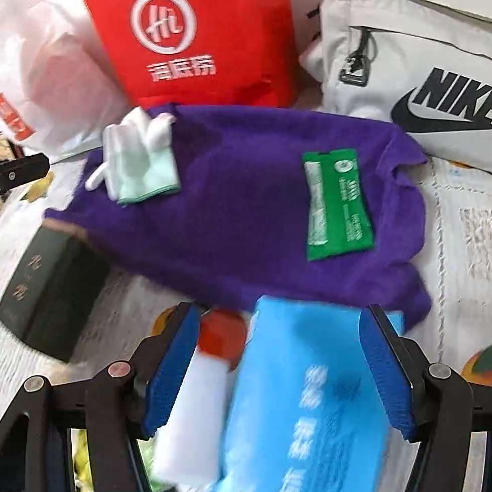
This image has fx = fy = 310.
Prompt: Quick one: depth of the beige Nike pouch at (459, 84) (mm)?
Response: The depth of the beige Nike pouch at (459, 84) is 233 mm.

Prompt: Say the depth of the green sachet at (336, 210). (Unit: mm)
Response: The camera sees the green sachet at (336, 210) at a depth of 273 mm.

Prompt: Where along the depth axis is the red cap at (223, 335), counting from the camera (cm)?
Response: The distance between the lens and the red cap at (223, 335) is 23.1 cm.

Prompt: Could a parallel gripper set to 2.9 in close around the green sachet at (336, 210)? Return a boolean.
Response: true

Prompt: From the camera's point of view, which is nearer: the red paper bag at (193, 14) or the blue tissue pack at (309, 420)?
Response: The nearer to the camera, of the red paper bag at (193, 14) and the blue tissue pack at (309, 420), is the blue tissue pack.

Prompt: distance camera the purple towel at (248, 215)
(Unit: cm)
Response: The distance between the lens and the purple towel at (248, 215) is 29.0 cm.

